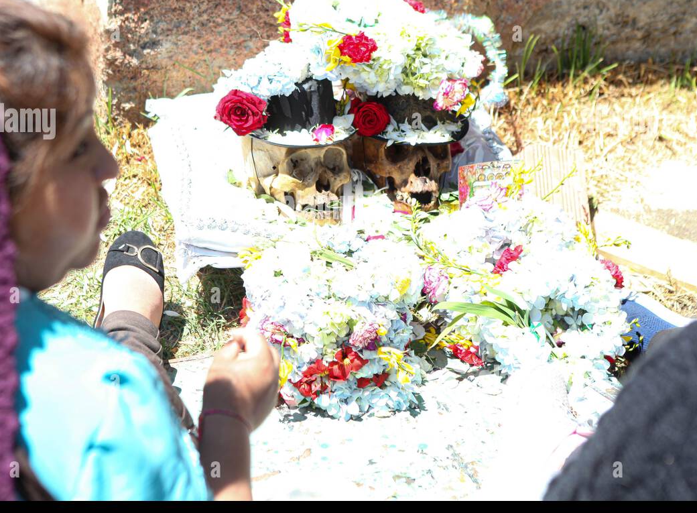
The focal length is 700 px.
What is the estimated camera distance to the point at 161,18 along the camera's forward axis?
2.94m

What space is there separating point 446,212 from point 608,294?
2.19ft

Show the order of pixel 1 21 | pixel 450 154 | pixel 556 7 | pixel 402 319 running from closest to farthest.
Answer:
pixel 1 21
pixel 402 319
pixel 450 154
pixel 556 7

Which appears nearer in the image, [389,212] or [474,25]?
[389,212]

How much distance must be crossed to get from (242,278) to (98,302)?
1.84ft

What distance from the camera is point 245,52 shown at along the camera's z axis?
313 cm

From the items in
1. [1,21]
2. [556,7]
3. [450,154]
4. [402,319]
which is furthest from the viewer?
[556,7]

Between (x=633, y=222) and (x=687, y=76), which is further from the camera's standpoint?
(x=687, y=76)

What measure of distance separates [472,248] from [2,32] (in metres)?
1.77

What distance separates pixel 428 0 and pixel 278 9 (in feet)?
2.36

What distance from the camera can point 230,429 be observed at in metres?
1.14

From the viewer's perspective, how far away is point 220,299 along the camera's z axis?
256 centimetres

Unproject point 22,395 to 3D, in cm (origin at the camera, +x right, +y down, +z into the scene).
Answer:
(-41, 17, 86)

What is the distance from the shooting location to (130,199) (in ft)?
9.78

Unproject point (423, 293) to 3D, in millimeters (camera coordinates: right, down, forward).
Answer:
(242, 118, 2267)

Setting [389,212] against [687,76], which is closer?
[389,212]

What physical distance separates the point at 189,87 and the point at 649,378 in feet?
8.97

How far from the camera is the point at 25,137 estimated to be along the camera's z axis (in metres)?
0.77

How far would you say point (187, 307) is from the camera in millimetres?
2538

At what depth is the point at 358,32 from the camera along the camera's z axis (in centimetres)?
235

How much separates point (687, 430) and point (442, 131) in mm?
1873

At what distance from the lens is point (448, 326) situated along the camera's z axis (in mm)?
2235

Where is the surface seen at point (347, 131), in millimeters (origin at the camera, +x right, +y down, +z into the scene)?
(-4, -444, 2465)
